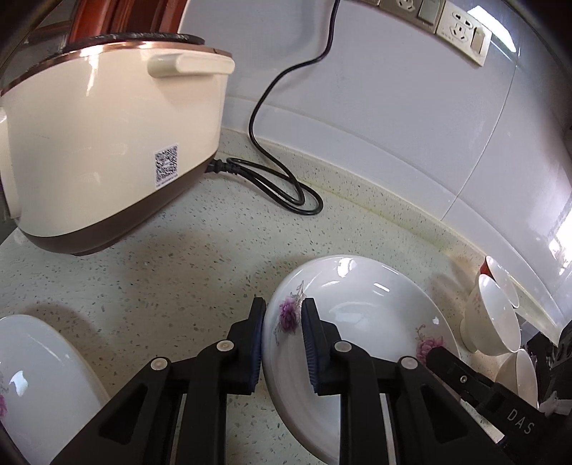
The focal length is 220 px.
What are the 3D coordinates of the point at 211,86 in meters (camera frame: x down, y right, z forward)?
(-0.135, -0.060, 0.143)

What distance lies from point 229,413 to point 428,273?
277mm

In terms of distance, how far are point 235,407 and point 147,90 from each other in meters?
0.20

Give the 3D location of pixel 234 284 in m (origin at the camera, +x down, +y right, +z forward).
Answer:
(0.029, -0.037, 0.165)

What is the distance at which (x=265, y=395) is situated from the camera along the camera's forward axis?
0.366 ft

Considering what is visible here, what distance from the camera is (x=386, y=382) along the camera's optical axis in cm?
6.3

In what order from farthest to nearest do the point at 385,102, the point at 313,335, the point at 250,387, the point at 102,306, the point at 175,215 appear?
the point at 385,102 → the point at 175,215 → the point at 102,306 → the point at 313,335 → the point at 250,387

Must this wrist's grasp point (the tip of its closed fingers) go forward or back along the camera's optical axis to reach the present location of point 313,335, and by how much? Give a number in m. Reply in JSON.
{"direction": "back", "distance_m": 0.044}

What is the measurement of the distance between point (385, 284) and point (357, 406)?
12.9 centimetres

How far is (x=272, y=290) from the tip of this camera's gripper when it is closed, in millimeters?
41

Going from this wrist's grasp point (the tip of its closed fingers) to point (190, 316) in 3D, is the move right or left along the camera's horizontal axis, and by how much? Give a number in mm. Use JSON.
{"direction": "left", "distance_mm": 63}

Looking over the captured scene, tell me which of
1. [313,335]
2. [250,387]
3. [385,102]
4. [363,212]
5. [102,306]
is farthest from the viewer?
[363,212]

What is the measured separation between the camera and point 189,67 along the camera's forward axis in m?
0.09

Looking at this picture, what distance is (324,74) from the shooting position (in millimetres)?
226

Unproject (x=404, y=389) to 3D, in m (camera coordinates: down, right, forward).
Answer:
(0.047, 0.040, 0.052)

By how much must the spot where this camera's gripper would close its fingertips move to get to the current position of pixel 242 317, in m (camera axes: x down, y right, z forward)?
(0.015, -0.028, 0.016)

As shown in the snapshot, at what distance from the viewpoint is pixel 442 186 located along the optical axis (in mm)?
265

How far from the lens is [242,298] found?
158 mm

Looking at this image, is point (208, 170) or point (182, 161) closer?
point (182, 161)

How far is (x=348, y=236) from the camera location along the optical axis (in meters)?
0.25

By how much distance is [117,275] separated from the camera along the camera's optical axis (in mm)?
134

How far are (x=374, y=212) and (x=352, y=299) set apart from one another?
0.20 meters

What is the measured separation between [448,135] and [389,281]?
0.804 feet

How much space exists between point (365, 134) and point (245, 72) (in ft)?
0.65

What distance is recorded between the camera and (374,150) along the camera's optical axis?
0.892 ft

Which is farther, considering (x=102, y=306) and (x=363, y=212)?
(x=363, y=212)
